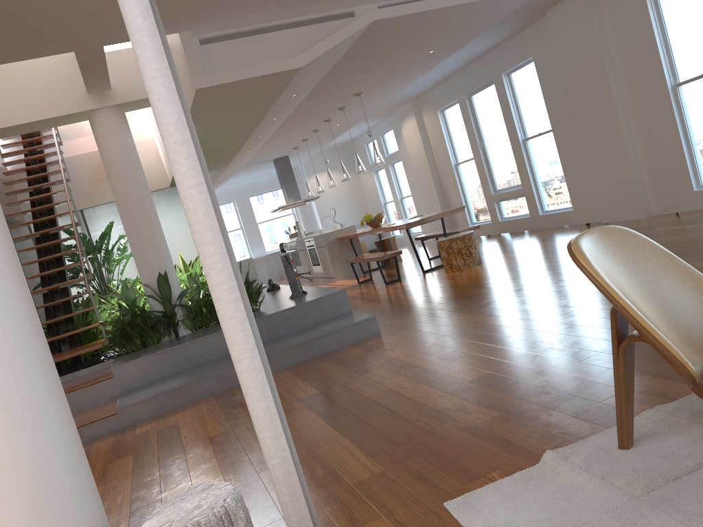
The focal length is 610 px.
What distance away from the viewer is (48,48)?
4.23m

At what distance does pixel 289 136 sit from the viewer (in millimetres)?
10039

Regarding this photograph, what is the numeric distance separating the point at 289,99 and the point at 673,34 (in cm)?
403

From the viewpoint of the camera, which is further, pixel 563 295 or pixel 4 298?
pixel 563 295

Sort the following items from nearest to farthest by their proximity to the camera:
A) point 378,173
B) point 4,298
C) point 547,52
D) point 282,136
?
1. point 4,298
2. point 547,52
3. point 282,136
4. point 378,173

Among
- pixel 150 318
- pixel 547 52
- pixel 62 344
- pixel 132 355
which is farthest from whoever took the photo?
pixel 547 52

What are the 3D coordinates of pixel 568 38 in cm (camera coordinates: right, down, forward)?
(259, -269, 726)

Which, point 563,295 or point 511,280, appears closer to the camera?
point 563,295

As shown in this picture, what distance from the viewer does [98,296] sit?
6953 mm

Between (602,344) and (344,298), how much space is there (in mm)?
2800

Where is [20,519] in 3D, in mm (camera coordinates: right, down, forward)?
(-831, 643, 1527)

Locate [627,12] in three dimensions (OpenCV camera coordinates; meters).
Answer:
(2.97, -2.70, 6.55)

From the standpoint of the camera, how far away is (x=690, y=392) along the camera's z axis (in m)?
2.28

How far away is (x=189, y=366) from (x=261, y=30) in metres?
2.86

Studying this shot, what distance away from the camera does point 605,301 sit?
12.9 feet

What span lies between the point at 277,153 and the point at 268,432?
10.1 metres

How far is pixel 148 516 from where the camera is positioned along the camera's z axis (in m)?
2.64

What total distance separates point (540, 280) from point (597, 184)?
2.94 metres

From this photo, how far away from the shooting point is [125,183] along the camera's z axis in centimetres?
558

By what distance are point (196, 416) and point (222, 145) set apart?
13.9 ft

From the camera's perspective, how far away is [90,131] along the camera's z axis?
964 centimetres

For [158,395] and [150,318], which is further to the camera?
[150,318]

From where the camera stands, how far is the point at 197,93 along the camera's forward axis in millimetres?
4825
